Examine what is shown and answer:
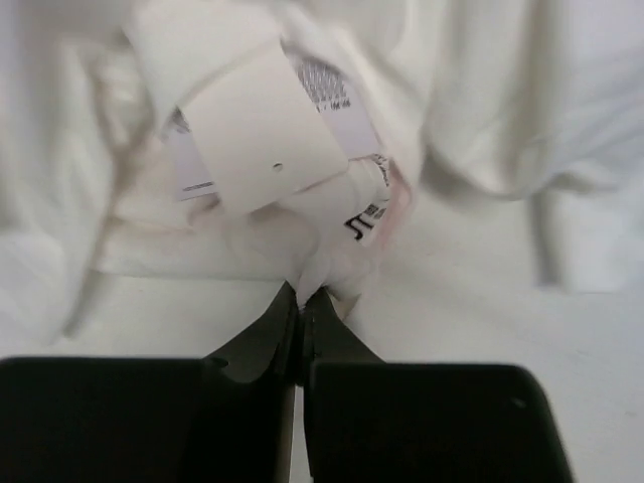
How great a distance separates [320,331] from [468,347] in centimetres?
14.7

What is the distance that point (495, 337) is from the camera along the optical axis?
0.695 ft

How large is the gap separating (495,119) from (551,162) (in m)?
0.025

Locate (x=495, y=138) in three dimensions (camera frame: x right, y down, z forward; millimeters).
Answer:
(64, -40, 144)

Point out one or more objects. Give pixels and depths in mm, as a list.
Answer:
- white t-shirt [473,111]: 143 mm

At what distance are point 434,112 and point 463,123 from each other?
13 millimetres

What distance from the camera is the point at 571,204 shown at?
0.183 metres

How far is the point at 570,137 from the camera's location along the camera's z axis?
4.97 inches

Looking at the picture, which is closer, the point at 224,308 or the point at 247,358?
the point at 247,358

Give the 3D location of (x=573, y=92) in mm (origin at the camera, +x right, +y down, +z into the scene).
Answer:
(76, -47, 118)

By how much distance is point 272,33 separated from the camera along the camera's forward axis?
138 millimetres

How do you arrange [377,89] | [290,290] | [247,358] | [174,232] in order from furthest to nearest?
[174,232] → [377,89] → [290,290] → [247,358]

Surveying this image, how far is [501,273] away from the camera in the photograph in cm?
20.4

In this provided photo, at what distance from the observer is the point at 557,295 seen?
0.680 ft

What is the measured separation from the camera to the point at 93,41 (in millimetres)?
156

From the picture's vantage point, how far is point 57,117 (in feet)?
0.516

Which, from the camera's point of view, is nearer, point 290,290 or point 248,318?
point 290,290
